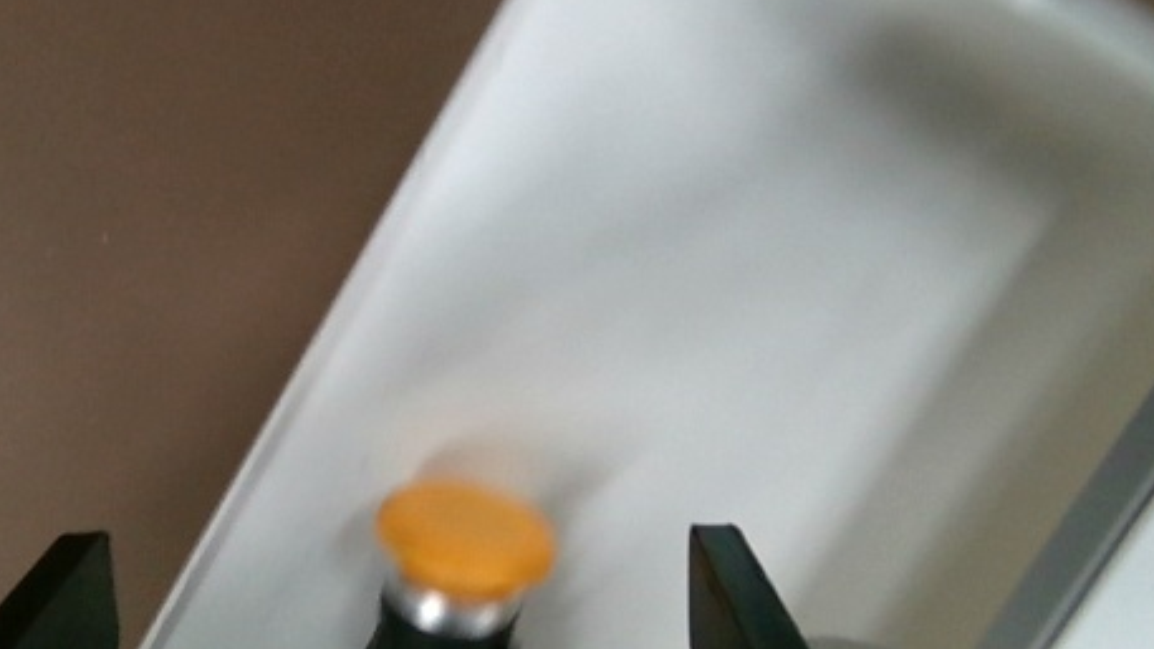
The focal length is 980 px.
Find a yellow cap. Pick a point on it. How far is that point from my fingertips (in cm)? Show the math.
Where the fingertips would meet: at (403, 546), depth ≈ 16.4 cm
Yellow cap: at (458, 539), depth ≈ 33.0 cm
Forward = object depth - fingertip depth = 33.0 - 16.4 = 16.6 cm
Right of the fingertips ≈ 0.7 cm
Down from the fingertips ≈ 5.8 cm
Straight-line distance = √(forward² + right² + down²) = √(16.6² + 0.7² + 5.8²) = 17.6 cm
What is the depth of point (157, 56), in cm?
42.0
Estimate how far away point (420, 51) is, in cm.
42.6
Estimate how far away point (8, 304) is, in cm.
43.6
